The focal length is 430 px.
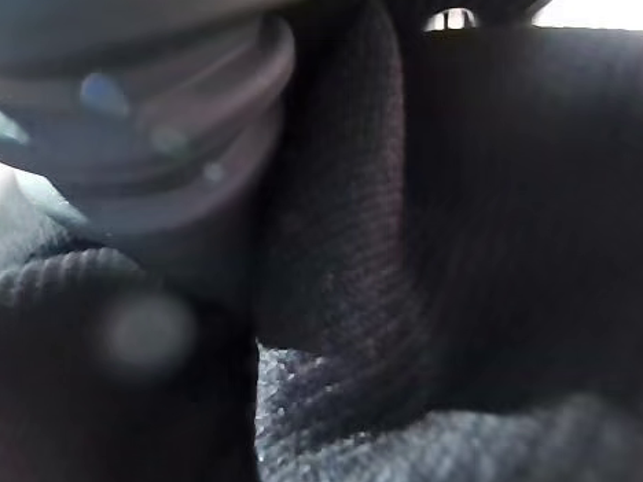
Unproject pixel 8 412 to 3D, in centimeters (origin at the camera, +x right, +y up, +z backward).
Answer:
(-4.7, -2.6, -6.4)

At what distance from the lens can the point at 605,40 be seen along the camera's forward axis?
63 millimetres

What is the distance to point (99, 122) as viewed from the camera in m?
0.058

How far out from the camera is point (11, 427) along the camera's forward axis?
6.4 cm

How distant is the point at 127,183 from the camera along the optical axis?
0.062 meters

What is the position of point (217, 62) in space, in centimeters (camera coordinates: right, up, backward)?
(-1.4, 2.4, -6.0)

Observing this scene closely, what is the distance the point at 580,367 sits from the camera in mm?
52

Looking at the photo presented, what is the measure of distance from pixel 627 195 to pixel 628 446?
0.032m

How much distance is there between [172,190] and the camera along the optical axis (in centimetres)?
6.4

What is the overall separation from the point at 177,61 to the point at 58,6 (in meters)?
0.013

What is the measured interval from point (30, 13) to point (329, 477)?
0.066 m

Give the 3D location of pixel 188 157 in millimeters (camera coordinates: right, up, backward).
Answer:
(-18, 12, -61)

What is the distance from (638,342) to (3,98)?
3.23 inches

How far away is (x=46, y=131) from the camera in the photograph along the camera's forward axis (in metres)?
0.058

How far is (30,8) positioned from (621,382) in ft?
0.253

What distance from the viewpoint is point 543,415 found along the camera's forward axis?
0.167 ft

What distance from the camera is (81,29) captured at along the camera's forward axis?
0.051m

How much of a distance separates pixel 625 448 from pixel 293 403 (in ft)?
0.127
